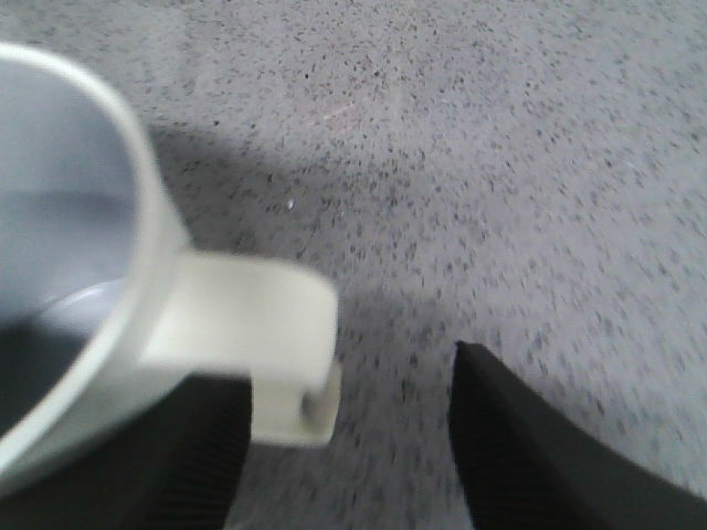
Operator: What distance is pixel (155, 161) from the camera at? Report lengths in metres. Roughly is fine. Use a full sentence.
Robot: Pixel (155, 161) is at a depth of 0.21 meters.
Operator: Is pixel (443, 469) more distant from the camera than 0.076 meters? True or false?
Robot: true
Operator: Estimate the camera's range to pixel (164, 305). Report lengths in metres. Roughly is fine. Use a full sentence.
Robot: The distance between the camera and pixel (164, 305) comes out to 0.09 meters.
